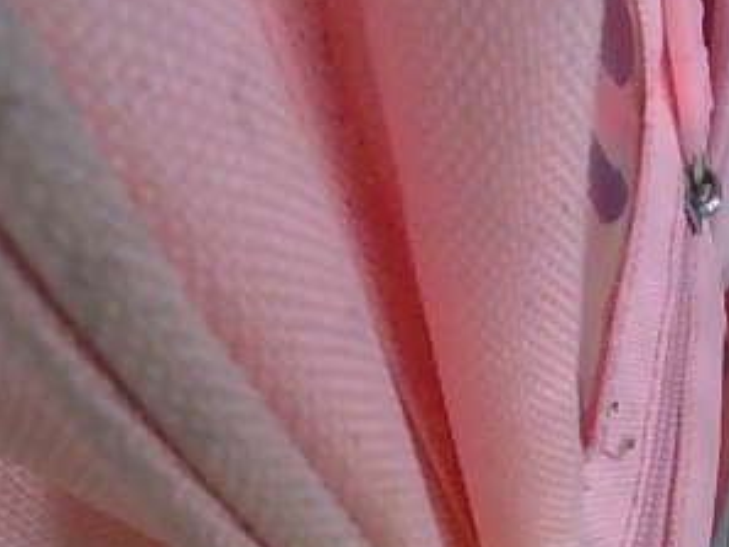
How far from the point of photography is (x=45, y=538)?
9.0 cm

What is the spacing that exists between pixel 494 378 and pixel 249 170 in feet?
0.11

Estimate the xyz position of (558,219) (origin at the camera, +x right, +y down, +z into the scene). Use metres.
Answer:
(0.016, -0.004, 0.081)

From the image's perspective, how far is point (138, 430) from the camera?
2.43 inches

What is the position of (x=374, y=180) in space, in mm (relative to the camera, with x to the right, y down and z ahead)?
(1, -8, 81)

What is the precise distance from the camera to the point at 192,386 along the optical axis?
6.1 cm

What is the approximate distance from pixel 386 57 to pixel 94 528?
50mm

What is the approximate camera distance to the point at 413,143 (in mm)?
78

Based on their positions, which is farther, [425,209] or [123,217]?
[425,209]

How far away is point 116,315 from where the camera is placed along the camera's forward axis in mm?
59

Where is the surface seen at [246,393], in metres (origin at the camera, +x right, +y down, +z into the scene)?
(-0.008, 0.008, 0.064)

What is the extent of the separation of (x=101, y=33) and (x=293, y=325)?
2.2 cm

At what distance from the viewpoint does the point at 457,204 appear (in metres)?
0.08

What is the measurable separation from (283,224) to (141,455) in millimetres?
18

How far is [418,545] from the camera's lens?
7.0 cm

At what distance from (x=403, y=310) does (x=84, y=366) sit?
0.03 meters

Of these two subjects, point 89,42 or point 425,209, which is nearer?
point 89,42

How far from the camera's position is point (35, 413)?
2.48 inches

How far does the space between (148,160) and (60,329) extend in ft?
0.04

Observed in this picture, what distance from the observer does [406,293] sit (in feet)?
0.28
